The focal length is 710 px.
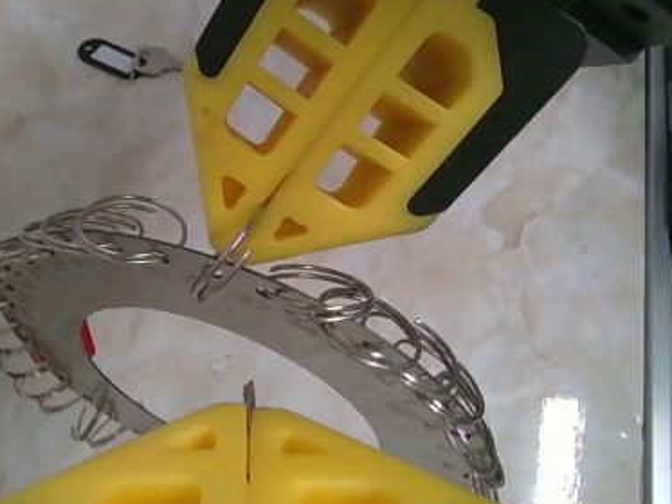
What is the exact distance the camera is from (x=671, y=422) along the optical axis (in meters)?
0.36

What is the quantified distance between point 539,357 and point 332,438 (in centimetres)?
29.7

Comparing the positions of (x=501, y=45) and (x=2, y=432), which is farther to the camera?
(x=2, y=432)

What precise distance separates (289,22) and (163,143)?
1.004ft

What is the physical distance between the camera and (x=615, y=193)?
1.387 feet

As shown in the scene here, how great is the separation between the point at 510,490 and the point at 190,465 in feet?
0.92

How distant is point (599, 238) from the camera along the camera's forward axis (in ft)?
1.33

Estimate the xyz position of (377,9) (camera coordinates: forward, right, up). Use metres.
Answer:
(0.109, 0.006, 0.038)

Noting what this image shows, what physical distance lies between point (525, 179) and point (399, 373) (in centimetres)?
30.3

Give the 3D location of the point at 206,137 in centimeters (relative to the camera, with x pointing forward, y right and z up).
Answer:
(11.9, -2.2, 2.0)

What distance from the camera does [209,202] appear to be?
0.412ft

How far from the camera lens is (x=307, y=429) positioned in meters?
0.09

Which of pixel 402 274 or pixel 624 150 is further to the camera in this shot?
pixel 624 150

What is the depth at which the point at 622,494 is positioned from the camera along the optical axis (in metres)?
0.34

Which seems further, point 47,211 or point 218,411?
point 47,211

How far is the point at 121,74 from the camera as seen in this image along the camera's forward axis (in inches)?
16.60

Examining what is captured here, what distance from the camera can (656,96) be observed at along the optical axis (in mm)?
468

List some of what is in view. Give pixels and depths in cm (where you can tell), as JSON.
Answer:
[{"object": "large flat grey metal keyring", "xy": [148, 294]}, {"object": "small black clip", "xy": [107, 56], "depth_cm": 42.8}]
